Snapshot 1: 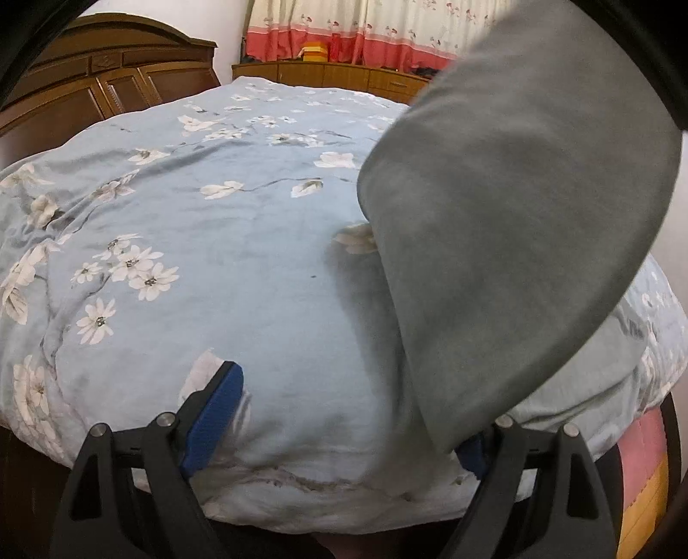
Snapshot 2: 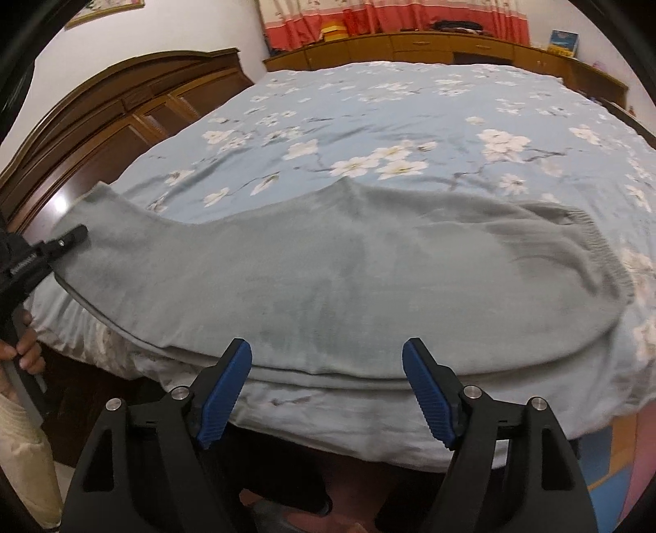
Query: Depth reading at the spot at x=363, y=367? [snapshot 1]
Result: around 141mm
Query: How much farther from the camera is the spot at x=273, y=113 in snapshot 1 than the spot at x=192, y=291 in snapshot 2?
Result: 341mm
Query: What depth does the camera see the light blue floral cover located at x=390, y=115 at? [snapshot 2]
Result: around 433mm
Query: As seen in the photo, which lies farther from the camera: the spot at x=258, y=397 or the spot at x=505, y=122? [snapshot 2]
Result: the spot at x=505, y=122
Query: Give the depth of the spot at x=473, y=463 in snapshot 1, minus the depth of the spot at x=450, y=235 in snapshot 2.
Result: -132mm
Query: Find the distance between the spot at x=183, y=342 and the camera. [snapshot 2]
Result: around 201mm
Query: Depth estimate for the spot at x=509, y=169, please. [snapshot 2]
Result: around 254mm
